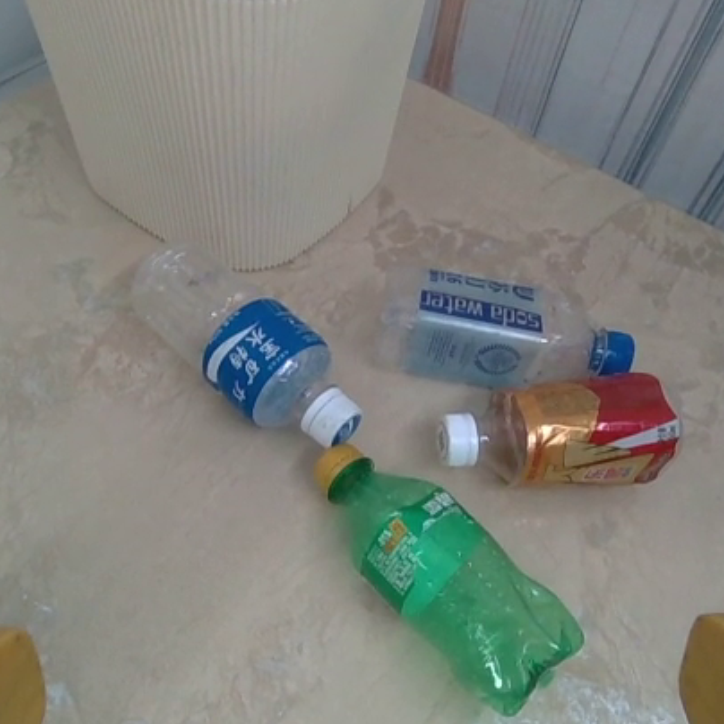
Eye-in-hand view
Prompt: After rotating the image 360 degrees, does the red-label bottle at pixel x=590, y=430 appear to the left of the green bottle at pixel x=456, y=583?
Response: No

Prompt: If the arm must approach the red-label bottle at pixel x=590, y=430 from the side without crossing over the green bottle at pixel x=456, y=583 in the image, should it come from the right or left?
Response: Right

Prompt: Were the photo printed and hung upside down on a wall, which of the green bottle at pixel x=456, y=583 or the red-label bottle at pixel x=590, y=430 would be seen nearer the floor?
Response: The red-label bottle

